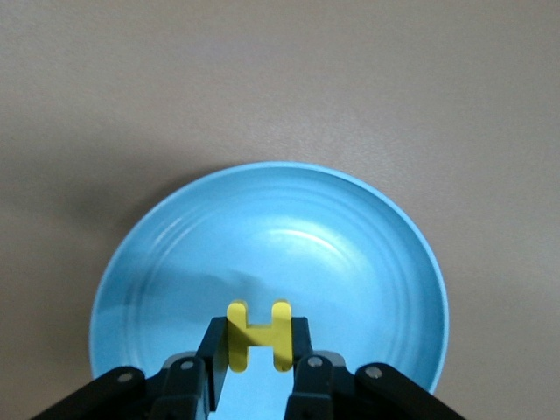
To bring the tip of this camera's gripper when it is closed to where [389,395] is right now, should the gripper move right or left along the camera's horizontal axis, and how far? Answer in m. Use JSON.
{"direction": "right", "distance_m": 0.042}

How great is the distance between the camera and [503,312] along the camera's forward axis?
227 mm

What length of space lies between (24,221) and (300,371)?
17.0 centimetres

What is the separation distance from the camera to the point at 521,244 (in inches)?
8.75

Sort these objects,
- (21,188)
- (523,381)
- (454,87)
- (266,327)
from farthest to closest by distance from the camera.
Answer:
(523,381) → (454,87) → (21,188) → (266,327)

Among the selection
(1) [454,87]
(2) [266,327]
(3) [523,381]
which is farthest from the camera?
(3) [523,381]

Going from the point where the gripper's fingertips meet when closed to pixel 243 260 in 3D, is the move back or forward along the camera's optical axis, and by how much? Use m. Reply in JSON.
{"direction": "forward", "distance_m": 0.031}

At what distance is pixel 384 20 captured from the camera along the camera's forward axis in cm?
19.4

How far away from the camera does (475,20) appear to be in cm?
20.1

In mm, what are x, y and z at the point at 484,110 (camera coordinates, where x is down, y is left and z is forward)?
(-63, -126, 208)

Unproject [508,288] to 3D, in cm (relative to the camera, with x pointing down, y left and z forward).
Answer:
(5.2, -15.2, 22.5)

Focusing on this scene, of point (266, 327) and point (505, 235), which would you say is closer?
point (266, 327)

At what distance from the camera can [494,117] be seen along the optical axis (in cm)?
20.9

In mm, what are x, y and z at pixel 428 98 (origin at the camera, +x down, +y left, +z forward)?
(-68, -88, 203)

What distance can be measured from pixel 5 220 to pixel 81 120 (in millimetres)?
69

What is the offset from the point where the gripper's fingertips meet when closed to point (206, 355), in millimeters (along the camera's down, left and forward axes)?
(-7, 17, -40)

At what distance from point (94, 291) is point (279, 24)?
0.18m

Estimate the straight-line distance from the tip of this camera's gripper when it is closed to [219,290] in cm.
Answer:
4.2

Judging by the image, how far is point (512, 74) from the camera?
0.21 meters

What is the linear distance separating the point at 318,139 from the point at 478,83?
0.348 ft

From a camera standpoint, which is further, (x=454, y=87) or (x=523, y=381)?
(x=523, y=381)

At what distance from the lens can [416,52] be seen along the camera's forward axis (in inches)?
7.82

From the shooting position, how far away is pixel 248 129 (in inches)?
7.57

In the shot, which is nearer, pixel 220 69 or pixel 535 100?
pixel 220 69

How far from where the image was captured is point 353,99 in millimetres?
197

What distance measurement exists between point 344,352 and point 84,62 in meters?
0.22

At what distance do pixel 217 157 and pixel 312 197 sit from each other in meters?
0.06
